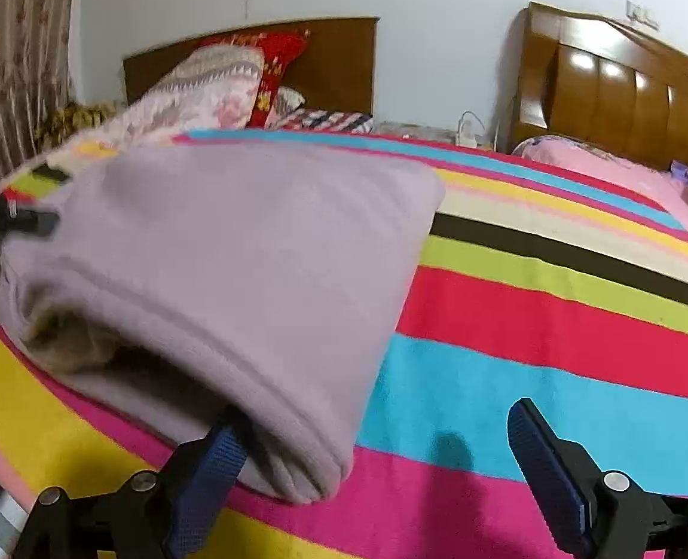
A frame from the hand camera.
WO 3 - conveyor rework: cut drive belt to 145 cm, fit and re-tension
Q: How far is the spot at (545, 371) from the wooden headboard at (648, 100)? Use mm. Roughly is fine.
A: 1584 mm
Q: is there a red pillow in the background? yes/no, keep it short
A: Yes, on the left.
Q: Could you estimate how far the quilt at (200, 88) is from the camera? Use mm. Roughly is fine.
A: 1186 mm
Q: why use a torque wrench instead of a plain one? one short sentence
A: It lets you tighten a fastener to a set torque so it isn't too loose or too tight.
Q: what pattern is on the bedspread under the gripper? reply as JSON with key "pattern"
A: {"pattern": "multicolored stripes"}
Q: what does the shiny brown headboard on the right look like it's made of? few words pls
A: Polished wood
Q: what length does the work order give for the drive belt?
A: The drive belt is to be cut to 145 cm.
